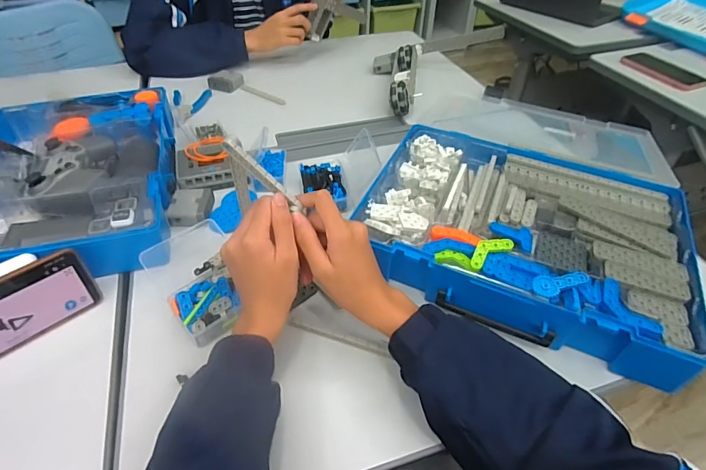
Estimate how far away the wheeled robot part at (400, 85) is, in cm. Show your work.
Endpoints: (410, 44), (399, 118)
Physical size ≈ 15.6 cm
Size in pixels = √((410 - 399)² + (118 - 44)²) = 75 px
Focal length ≈ 420 px
Distance = focal length × physical size / size in pixels = 420 × 15.6 / 75 = 87.4 cm
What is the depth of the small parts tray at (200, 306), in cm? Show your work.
Endpoints: (182, 325), (234, 288)
Physical size ≈ 7.1 cm
Size in pixels = √((234 - 182)² + (325 - 288)²) = 64 px
Distance = focal length × physical size / size in pixels = 420 × 7.1 / 64 = 46.6 cm
